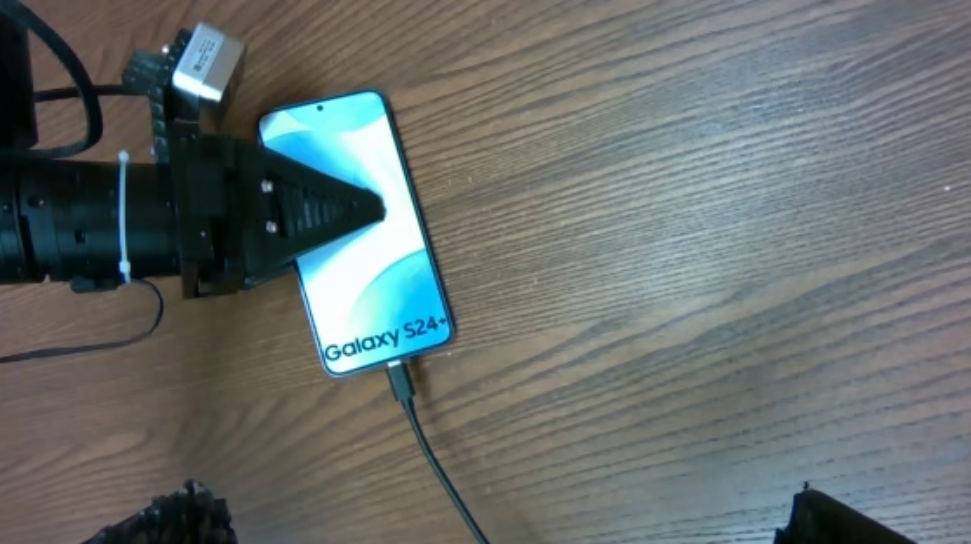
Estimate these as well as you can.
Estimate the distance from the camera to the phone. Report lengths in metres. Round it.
0.33 meters.
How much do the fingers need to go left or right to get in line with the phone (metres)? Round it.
Left 0.08 meters.
